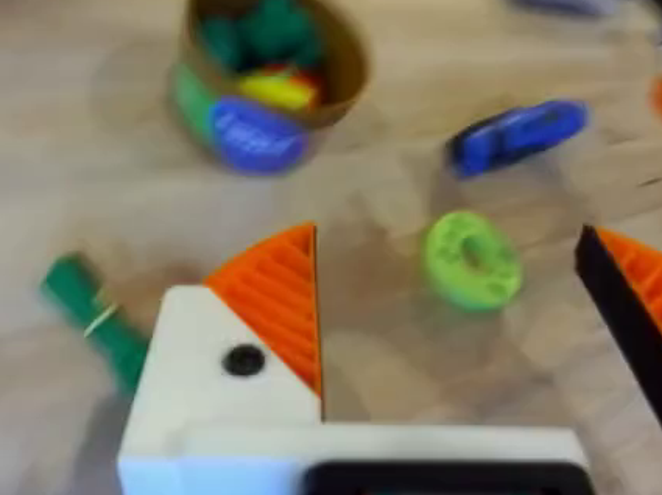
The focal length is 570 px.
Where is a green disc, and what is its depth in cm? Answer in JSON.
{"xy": [471, 259], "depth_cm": 49.5}
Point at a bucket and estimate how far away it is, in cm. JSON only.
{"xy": [264, 136], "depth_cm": 39.1}
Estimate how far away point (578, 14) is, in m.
0.823
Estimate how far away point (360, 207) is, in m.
0.476
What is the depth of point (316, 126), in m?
0.393
